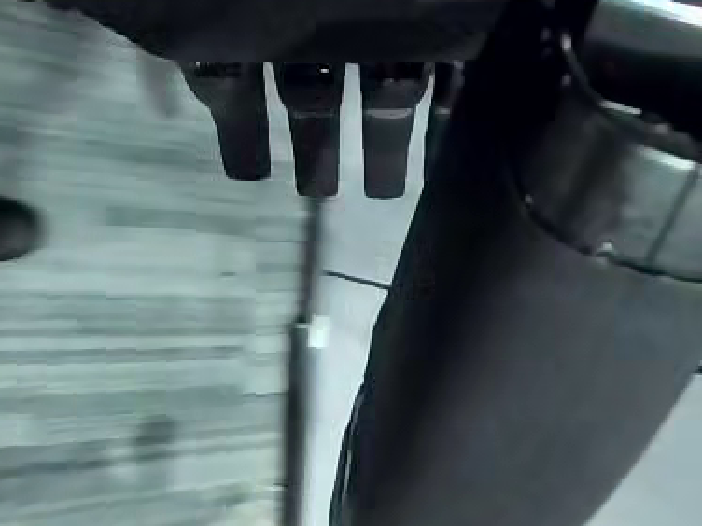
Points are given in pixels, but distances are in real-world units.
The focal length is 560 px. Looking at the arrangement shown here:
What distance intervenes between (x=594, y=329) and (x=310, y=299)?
719 millimetres

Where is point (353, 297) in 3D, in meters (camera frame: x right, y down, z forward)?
(0.003, 0.043, 0.702)

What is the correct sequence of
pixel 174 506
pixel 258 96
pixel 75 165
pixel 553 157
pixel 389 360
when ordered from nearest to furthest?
1. pixel 553 157
2. pixel 389 360
3. pixel 258 96
4. pixel 75 165
5. pixel 174 506

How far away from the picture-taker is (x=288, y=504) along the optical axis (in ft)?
2.607

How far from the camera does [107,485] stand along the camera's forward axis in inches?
26.86

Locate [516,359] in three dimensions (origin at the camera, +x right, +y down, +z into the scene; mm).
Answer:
(19, 11, 65)

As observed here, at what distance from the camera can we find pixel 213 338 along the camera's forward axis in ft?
2.359

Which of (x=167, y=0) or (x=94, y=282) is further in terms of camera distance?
(x=94, y=282)

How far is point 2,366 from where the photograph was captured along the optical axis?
2.034 ft

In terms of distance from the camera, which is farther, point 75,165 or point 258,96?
point 75,165

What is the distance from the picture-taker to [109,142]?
2.092ft

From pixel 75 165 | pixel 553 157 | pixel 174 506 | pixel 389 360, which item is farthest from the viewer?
pixel 174 506

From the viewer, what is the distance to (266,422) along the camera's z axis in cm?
76.5

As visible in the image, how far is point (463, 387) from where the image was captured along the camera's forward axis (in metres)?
0.070

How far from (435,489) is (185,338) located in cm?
65.8

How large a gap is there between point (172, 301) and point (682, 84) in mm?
685

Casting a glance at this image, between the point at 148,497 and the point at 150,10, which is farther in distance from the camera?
the point at 148,497

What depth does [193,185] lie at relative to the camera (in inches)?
26.91

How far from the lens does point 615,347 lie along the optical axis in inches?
2.39

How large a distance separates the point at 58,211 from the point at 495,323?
0.651 meters

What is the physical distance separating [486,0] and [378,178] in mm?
102

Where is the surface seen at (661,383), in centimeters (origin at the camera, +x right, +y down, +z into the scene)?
(3.7, 1.4, 6.5)
